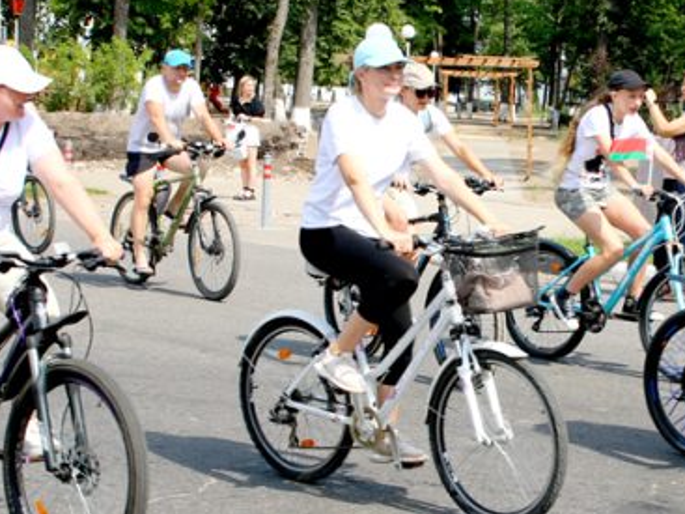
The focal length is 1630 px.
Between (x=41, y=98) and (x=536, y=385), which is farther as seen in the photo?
(x=41, y=98)

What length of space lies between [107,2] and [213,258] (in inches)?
1527

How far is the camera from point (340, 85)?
63.4m

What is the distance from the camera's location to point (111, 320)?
12.0 m

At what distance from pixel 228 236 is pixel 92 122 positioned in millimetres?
14882

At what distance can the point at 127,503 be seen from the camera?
5.50 metres

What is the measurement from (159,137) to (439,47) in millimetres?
65980

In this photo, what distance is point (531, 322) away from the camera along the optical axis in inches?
441

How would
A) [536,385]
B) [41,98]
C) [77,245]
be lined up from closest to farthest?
[536,385]
[77,245]
[41,98]

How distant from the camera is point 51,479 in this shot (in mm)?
5800

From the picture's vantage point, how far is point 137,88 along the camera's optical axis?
31654 millimetres

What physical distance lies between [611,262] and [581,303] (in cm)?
36

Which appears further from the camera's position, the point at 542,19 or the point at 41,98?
the point at 542,19

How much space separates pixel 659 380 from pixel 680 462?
1.41ft

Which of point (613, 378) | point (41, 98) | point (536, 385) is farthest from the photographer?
point (41, 98)

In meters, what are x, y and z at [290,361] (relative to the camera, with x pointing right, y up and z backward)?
(-0.24, -0.48, -7.47)

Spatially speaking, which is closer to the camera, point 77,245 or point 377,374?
point 377,374

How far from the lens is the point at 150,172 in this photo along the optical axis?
1381 cm

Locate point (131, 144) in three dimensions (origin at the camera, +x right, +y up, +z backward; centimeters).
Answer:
(-182, 97, -1403)

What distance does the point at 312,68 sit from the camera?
54144 mm

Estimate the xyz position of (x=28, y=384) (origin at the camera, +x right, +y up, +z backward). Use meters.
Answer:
(-1.13, -0.46, -5.82)

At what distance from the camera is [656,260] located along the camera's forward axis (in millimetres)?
10892

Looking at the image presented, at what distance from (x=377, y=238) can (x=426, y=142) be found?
3.33ft
